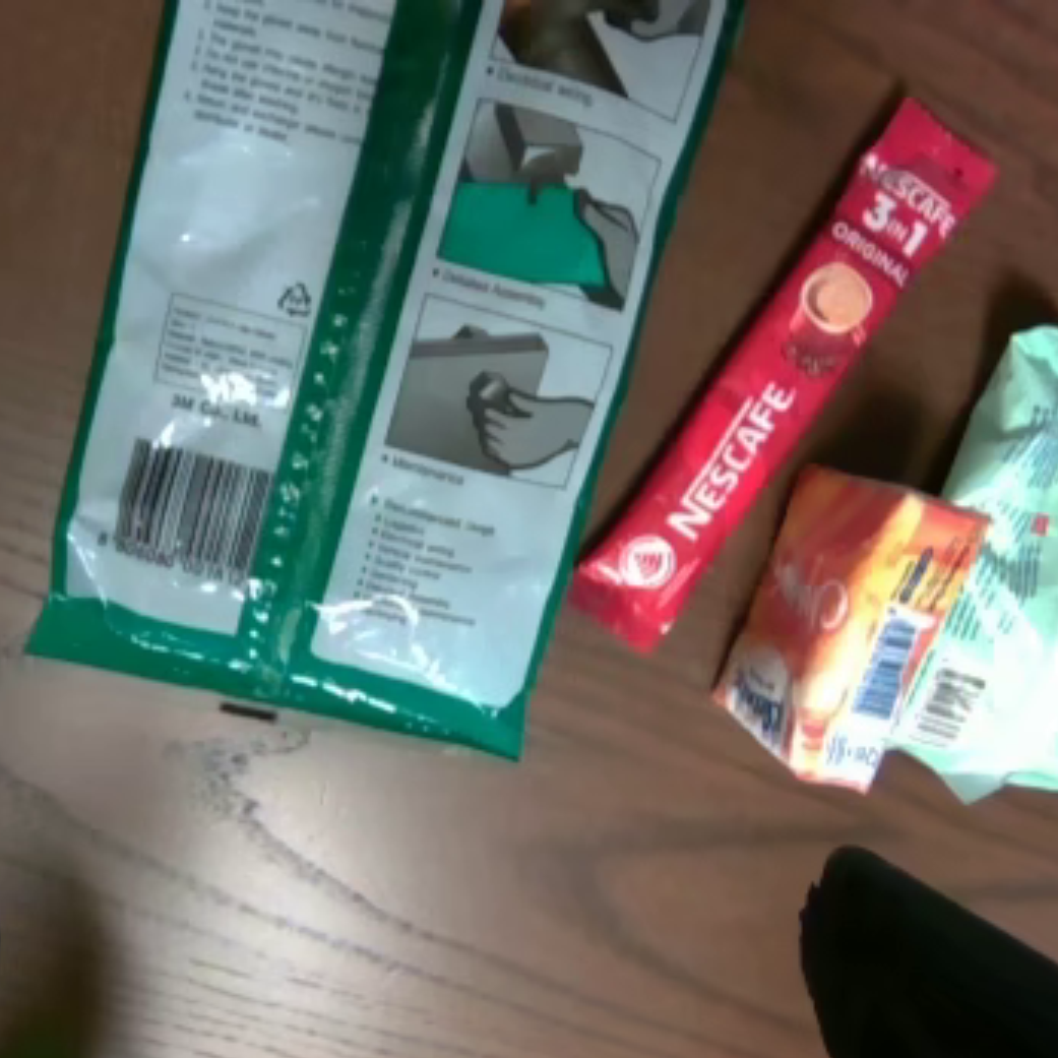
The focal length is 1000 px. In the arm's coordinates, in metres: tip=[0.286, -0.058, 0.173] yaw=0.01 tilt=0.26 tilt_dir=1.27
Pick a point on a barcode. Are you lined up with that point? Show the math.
Barcode: at (190, 492)
Where the gripper would land: (337, 545)
Error right in the picture ≈ -0.038 m
Error up in the picture ≈ 0.013 m
Picture right, in the arm's axes = (cos(yaw), sin(yaw)) = (cos(0.01), sin(0.01)) = (1.000, 0.010)
Picture up, in the arm's axes = (-sin(yaw), cos(yaw)) = (-0.010, 1.000)
Move = error right × picture right + error up × picture up = -0.038 × (1.000, 0.010) + 0.013 × (-0.010, 1.000) = (-0.038, 0.013) m
Goal = tip + move = (0.286, -0.058) + (-0.038, 0.013) = (0.248, -0.045) m
Length of the move = √((-0.038)² + 0.013²) = 0.040 m
Lined up (within 0.02 m)? 0.040 ≥ 0.02, so no
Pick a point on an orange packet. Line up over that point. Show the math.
Orange packet: at (876, 547)
Where the gripper would land: (337, 545)
Error right in the picture ≈ 0.125 m
Error up in the picture ≈ 0.007 m
Picture right, in the arm's axes = (cos(yaw), sin(yaw)) = (cos(0.01), sin(0.01)) = (1.000, 0.010)
Picture up, in the arm's axes = (-sin(yaw), cos(yaw)) = (-0.010, 1.000)
Move = error right × picture right + error up × picture up = 0.125 × (1.000, 0.010) + 0.007 × (-0.010, 1.000) = (0.125, 0.008) m
Goal = tip + move = (0.286, -0.058) + (0.125, 0.008) = (0.411, -0.050) m
Length of the move = √(0.125² + 0.008²) = 0.125 m
Lined up before the move (within 0.02 m)? 0.125 ≥ 0.02, so no
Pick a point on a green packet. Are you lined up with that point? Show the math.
Green packet: at (416, 166)
Where the gripper would land: (337, 545)
Error right in the picture ≈ 0.019 m
Error up in the picture ≈ 0.094 m
Picture right, in the arm's axes = (cos(yaw), sin(yaw)) = (cos(0.01), sin(0.01)) = (1.000, 0.010)
Picture up, in the arm's axes = (-sin(yaw), cos(yaw)) = (-0.010, 1.000)
Move = error right × picture right + error up × picture up = 0.019 × (1.000, 0.010) + 0.094 × (-0.010, 1.000) = (0.018, 0.094) m
Goal = tip + move = (0.286, -0.058) + (0.018, 0.094) = (0.304, 0.036) m
Length of the move = √(0.018² + 0.094²) = 0.096 m
Lined up (within 0.02 m)? 0.096 ≥ 0.02, so no
